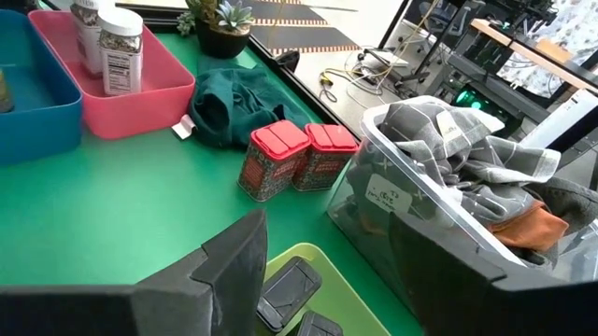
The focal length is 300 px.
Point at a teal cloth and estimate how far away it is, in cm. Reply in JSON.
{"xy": [239, 103], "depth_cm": 44.4}
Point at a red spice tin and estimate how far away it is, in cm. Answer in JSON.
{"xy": [278, 144], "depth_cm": 33.6}
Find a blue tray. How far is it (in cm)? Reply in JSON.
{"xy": [40, 126], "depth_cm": 28.5}
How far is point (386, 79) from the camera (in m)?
3.122
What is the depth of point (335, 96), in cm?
249.8
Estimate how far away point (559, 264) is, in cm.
28.5
